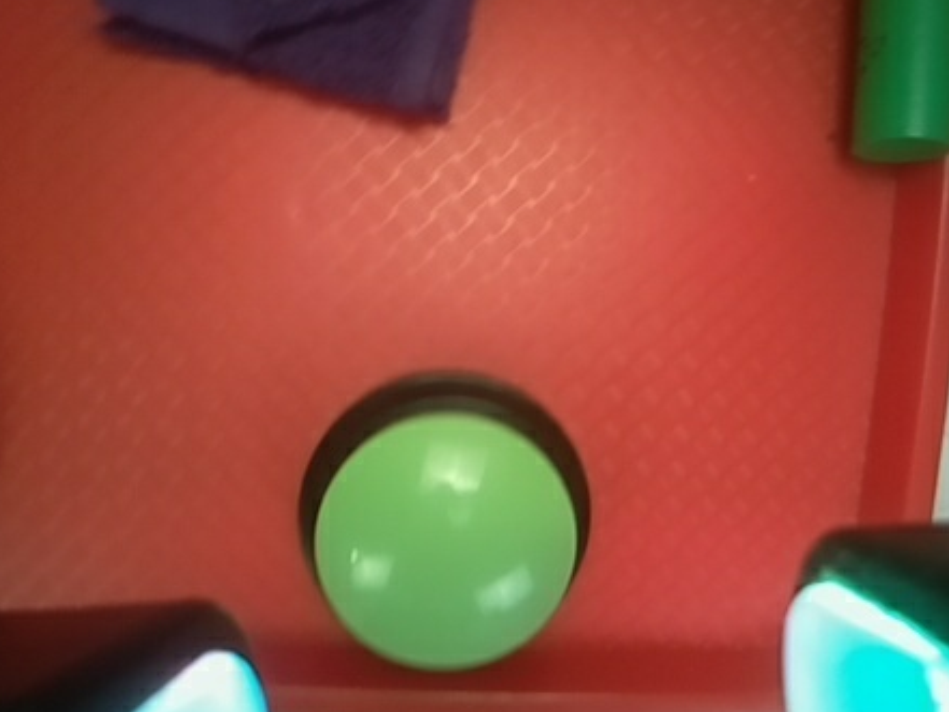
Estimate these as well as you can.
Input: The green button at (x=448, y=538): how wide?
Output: about 72 millimetres
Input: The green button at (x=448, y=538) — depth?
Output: about 192 millimetres
